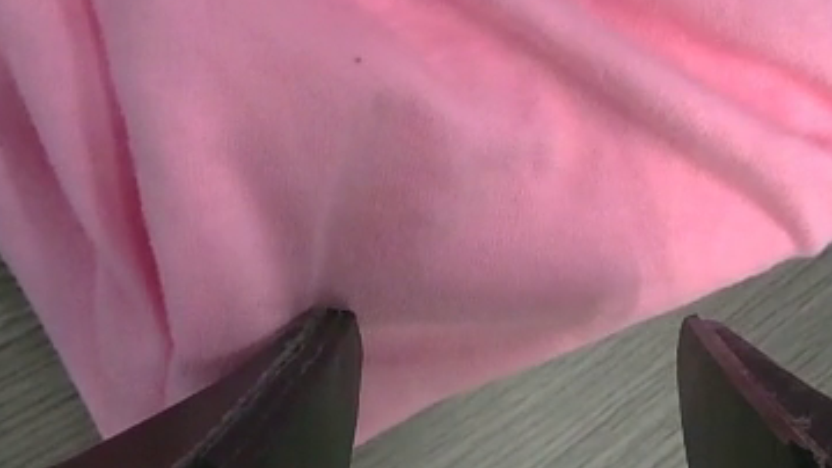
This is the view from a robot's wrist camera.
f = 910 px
- gripper advance to level with the pink cloth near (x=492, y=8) (centimeters): 3.3
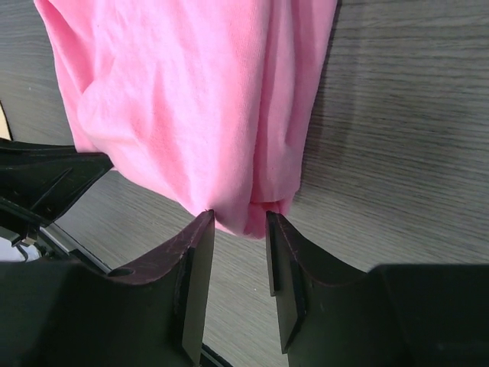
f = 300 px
- gripper advance to level with the pink cloth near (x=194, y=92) (centimeters): 3.9
